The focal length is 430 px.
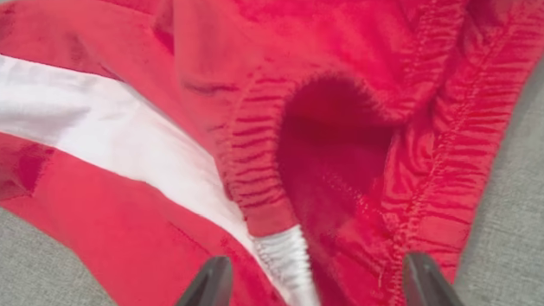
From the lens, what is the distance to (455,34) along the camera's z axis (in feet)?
0.44

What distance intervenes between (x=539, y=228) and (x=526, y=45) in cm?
5.7

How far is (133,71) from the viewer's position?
184mm

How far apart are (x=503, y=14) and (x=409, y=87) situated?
40 mm

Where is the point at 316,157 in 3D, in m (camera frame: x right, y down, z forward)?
(0.014, 0.002, 0.138)

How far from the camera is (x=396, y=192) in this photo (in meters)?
0.13

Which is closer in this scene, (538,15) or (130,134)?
(538,15)

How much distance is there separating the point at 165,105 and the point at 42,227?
0.265 feet

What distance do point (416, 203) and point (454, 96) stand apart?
1.48 inches

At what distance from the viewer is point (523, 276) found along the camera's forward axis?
105 mm

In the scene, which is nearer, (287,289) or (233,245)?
(287,289)

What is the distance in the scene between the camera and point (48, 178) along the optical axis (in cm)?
19.7

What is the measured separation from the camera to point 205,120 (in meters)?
0.12

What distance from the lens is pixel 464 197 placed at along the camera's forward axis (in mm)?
119

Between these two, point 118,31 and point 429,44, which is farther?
point 118,31

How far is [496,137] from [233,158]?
8.0cm

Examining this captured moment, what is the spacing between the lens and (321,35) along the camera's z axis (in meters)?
0.18

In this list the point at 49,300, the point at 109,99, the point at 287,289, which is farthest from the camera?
the point at 109,99

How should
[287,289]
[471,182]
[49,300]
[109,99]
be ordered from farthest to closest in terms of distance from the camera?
[109,99]
[49,300]
[471,182]
[287,289]

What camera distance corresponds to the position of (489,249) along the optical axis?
11.3 centimetres

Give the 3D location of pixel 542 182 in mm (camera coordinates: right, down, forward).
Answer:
(78, 8, 117)

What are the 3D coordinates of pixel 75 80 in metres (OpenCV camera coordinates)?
(-0.084, -0.030, 0.199)

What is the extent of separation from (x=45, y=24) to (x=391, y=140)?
0.16m
